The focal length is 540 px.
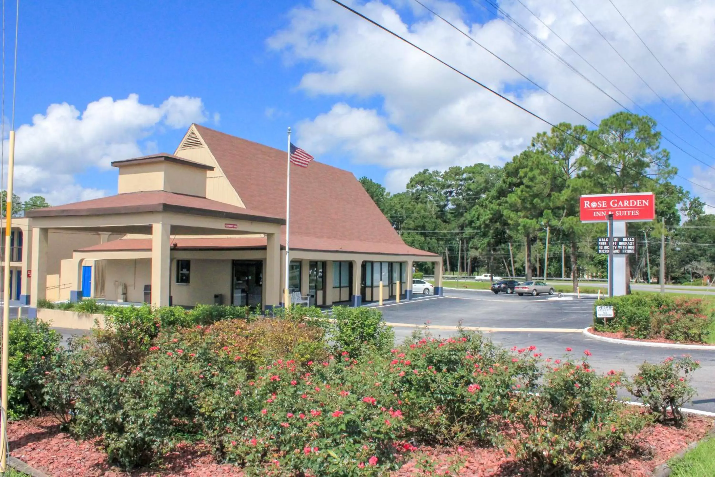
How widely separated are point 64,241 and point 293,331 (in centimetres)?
3398

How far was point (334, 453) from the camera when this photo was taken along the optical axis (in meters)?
4.71

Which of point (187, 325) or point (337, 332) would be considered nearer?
point (337, 332)

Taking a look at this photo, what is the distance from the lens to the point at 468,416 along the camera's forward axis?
6582 millimetres

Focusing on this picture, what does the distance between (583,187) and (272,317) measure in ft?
123

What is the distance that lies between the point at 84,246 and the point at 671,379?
3900 centimetres

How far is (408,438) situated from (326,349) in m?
3.08

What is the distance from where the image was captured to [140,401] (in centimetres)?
584

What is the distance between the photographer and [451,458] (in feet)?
20.1

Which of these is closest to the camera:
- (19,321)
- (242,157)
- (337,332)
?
(19,321)

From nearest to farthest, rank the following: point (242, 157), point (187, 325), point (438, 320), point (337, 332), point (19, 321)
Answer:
point (19, 321) < point (337, 332) < point (187, 325) < point (438, 320) < point (242, 157)

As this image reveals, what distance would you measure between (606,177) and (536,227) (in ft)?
32.4

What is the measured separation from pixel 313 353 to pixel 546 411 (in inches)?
159

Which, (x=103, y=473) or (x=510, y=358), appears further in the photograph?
(x=510, y=358)

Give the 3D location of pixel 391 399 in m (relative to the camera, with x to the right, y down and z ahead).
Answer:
(0.38, 1.77, 5.98)

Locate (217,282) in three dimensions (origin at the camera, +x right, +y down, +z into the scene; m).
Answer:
(-6.95, 2.18, 27.09)

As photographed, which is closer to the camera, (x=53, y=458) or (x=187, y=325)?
(x=53, y=458)

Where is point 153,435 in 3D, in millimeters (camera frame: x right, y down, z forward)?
(-2142, 2062, 5699)

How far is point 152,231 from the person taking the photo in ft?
60.4

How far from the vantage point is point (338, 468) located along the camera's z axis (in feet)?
14.8

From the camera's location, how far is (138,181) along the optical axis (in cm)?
2278

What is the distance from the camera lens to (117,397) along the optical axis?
5.89 m

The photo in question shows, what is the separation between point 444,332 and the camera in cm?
2022
